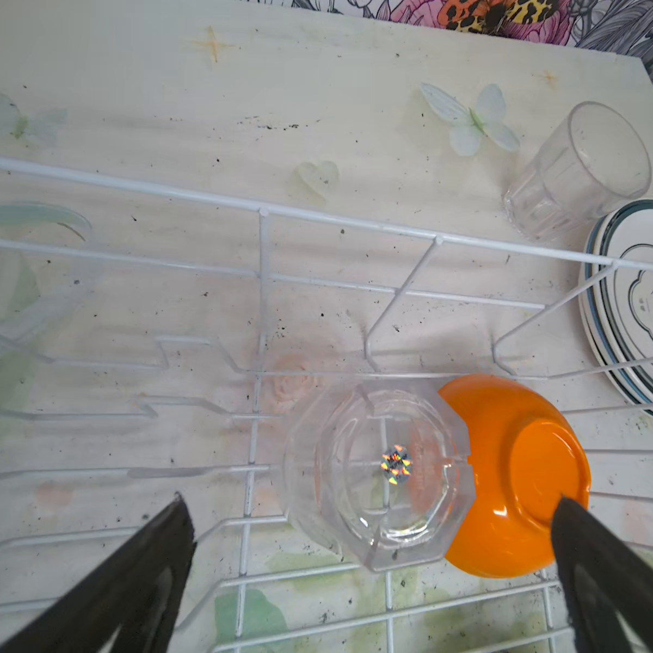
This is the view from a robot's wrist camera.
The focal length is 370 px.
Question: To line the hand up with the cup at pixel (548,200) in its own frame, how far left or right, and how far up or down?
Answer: right 5.9 inches and up 1.2 inches

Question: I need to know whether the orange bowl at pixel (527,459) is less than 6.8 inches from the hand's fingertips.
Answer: yes

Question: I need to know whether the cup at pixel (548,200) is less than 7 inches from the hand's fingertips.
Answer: no

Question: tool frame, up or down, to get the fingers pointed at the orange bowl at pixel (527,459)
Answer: down

